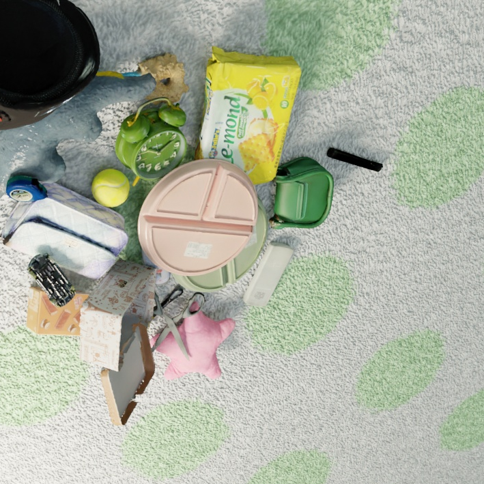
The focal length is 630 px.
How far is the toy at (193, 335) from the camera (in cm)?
131.2
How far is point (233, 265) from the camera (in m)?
1.19
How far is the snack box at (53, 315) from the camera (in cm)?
114.0
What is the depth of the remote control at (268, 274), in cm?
131.5
